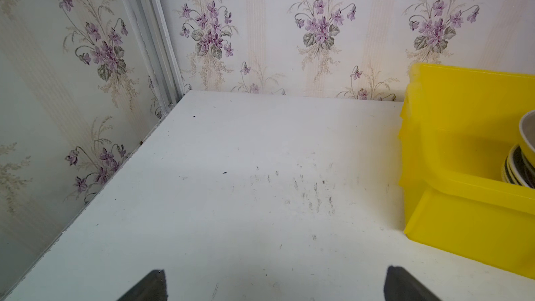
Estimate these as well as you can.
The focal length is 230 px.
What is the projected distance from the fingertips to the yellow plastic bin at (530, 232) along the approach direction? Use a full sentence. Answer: Looking down the gripper's axis, the fingertips are behind the yellow plastic bin at (530, 232) by 2.6 inches.
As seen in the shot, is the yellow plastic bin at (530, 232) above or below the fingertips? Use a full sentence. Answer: The yellow plastic bin at (530, 232) appears above the fingertips in the shot.
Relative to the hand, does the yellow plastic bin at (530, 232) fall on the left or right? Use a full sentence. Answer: Relative to my fingers, the yellow plastic bin at (530, 232) is on my right.
